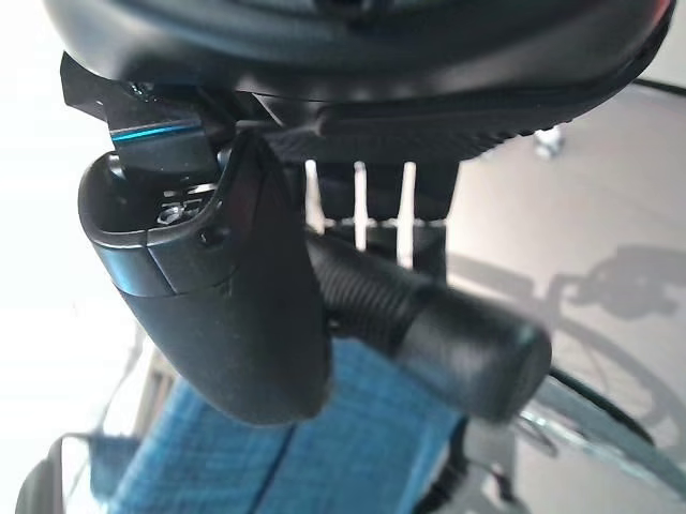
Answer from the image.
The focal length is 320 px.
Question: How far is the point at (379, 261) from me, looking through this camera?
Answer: 99 millimetres.

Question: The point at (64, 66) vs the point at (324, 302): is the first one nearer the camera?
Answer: Yes.

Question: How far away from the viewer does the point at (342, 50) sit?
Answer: 45 millimetres.

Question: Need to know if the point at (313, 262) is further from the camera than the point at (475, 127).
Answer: Yes.

